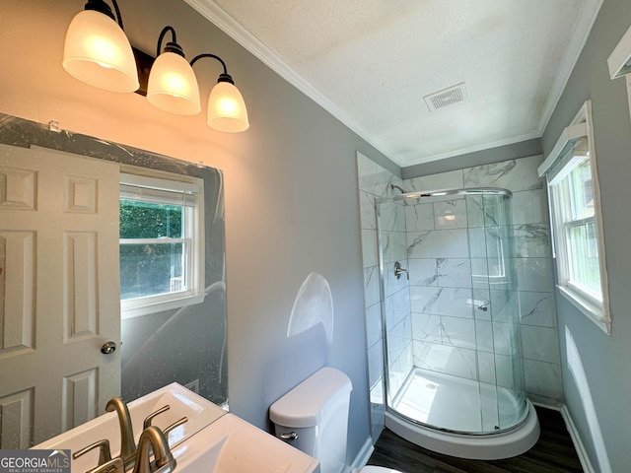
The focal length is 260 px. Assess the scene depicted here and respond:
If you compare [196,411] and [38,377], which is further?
[196,411]

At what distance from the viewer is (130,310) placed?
776 mm

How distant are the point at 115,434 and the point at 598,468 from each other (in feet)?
7.84

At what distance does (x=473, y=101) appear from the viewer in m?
1.84

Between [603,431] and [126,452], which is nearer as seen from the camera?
[126,452]

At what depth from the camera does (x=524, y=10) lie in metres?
1.12

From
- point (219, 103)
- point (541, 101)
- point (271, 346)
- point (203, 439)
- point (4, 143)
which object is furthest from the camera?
point (541, 101)

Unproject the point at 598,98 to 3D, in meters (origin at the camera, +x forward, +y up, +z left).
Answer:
(1.16, 0.62, -1.26)

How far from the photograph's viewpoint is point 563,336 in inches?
83.0

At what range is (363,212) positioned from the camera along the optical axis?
2.08 meters

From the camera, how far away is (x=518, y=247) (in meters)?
2.48

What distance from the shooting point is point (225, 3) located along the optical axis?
1030 millimetres

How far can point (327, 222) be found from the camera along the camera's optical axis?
1672 mm

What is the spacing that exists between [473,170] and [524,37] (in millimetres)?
1603

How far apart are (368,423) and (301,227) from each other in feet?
5.28

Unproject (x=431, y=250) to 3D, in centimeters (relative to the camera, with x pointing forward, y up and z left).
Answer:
(282, -15, -125)

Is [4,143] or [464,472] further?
[464,472]

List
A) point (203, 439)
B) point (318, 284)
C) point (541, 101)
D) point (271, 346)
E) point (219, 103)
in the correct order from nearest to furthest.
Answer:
point (203, 439), point (219, 103), point (271, 346), point (318, 284), point (541, 101)

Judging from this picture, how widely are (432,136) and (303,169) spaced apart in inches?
61.0

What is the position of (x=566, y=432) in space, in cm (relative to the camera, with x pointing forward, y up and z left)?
(204, -153, -196)

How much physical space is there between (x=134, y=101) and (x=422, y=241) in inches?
108

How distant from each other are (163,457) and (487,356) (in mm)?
2796

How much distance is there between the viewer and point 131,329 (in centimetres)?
77
